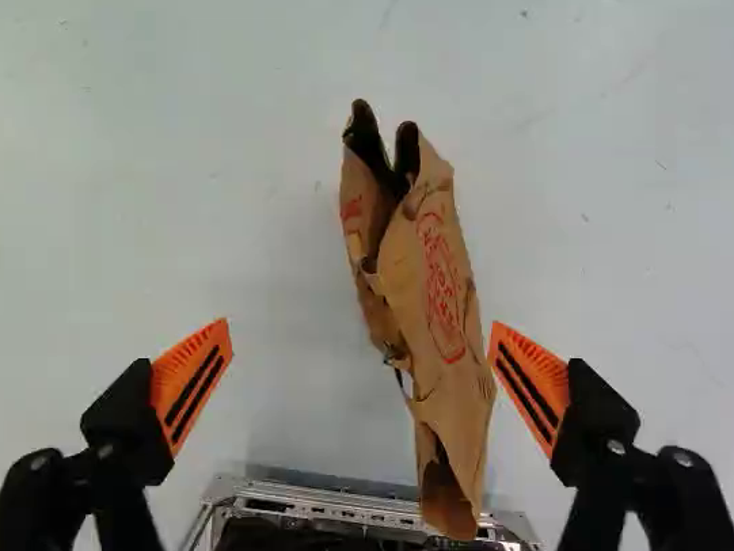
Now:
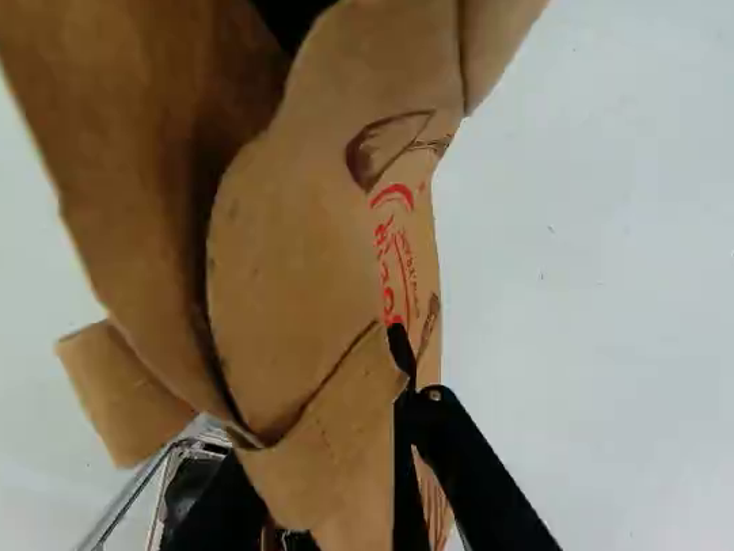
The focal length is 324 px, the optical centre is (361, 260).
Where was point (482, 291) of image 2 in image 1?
[518, 296]
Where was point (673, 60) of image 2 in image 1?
[693, 11]
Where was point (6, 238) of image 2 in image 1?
[26, 309]
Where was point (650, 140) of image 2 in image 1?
[683, 102]
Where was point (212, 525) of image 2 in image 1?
on the gripper
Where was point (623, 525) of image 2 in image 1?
hidden
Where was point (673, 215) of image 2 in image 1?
[723, 180]
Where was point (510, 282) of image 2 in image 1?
[549, 283]
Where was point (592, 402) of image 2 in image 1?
[661, 401]
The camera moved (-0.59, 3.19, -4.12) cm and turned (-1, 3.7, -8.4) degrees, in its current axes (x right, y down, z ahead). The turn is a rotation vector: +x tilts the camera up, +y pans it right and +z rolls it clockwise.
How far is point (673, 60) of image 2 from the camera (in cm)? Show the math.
In image 1: (693, 11)
Lens distortion: too large to triangulate
Estimated depth ≈ 59.1 cm
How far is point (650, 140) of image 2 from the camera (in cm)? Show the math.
In image 1: (683, 102)
Lens distortion: too large to triangulate
Estimated depth ≈ 60.6 cm
